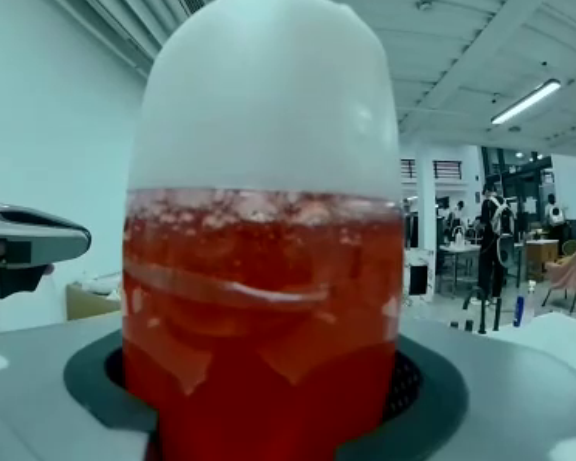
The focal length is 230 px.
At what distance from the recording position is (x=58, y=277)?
1.142m

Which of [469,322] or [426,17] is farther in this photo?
[426,17]

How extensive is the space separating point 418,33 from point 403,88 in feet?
3.330

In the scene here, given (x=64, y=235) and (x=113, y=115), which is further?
(x=113, y=115)

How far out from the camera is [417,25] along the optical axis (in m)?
1.443

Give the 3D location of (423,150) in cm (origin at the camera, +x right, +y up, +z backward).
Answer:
(229.8, 126.0, -351.4)

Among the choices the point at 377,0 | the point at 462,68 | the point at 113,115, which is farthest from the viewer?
the point at 462,68

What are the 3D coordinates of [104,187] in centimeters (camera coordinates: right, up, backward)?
(-144.7, 29.3, -151.3)

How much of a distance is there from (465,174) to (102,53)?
6.698 metres

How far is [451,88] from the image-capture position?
82.84 inches

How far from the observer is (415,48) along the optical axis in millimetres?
1750

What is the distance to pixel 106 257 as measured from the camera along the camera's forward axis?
1.575m

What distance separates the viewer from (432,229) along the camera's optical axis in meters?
3.504

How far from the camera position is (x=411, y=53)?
1.835m

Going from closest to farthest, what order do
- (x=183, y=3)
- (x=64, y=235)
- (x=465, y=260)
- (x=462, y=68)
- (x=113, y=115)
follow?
(x=64, y=235)
(x=183, y=3)
(x=113, y=115)
(x=462, y=68)
(x=465, y=260)

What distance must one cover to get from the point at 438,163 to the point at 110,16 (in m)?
6.158

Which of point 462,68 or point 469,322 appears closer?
point 469,322

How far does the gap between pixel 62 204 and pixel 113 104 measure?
949mm

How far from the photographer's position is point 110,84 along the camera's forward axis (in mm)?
1371

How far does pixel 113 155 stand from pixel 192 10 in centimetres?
131.4

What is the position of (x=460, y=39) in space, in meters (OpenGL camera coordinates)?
(1.700, 1.705, -1.503)

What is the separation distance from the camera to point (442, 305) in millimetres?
3035

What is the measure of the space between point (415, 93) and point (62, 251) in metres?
3.589
